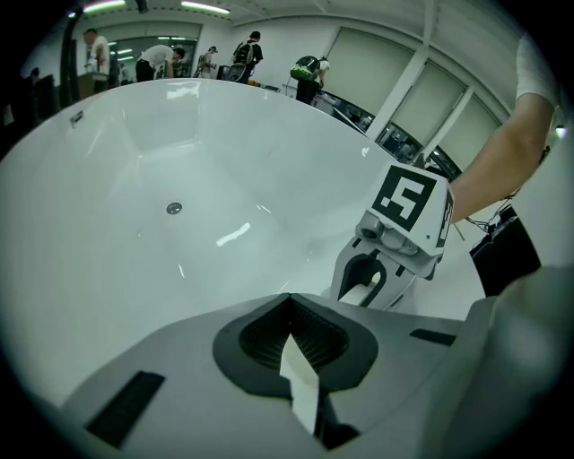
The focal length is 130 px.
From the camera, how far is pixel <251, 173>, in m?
0.584 m

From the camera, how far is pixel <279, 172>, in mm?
511 mm

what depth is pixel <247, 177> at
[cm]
60.2 cm

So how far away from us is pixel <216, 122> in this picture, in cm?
59.2 cm

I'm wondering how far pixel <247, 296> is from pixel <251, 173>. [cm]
50.7 cm

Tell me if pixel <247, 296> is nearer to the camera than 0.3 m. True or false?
false

